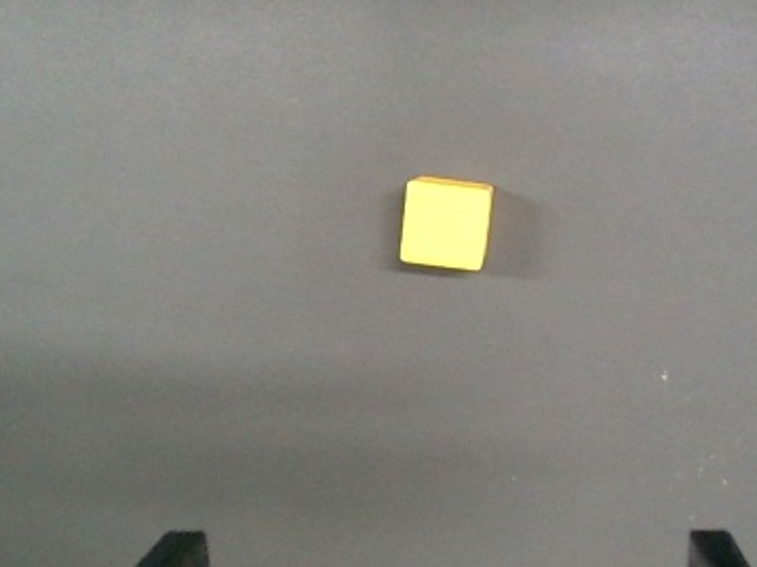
Q: What's the block's width?
A: ~0.052m
Q: depth of the block
A: ~0.502m
